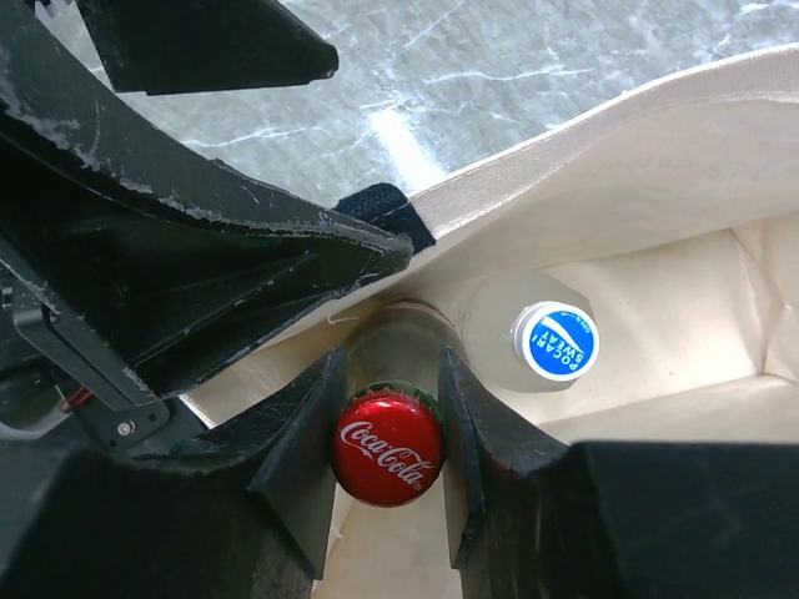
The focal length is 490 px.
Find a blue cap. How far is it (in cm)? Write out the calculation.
Position in the image: (556, 337)
Endpoints: (514, 341), (598, 341)
Size in pixels = 598 - 514 = 84 px
Actual size ≈ 3.1 cm
Distance from the camera = focal length * actual size / size in pixels = 490 * 3.1 / 84 = 18.1 cm
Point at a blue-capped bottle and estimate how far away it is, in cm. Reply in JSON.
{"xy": [526, 327], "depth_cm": 18.5}
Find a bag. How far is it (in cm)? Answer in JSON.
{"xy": [656, 202], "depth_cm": 24.6}
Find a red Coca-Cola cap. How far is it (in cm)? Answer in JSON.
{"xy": [390, 436], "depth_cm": 8.1}
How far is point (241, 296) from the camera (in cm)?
11.6
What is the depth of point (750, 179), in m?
0.21
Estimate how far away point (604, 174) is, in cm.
20.5
